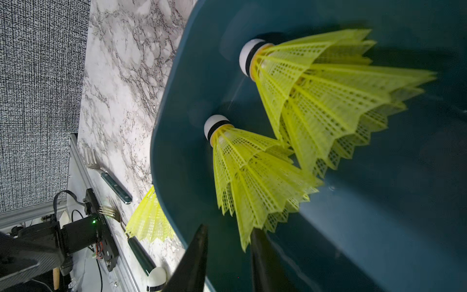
Operator: Tell me if the glossy rounded teal storage box at (378, 228) is further right than the fingers. (Y/N)
Robot: Y.
Operator: what depth is the glossy rounded teal storage box at (378, 228) at
Answer in m. Round it. Tell me briefly.
Robot: That's 0.10 m.
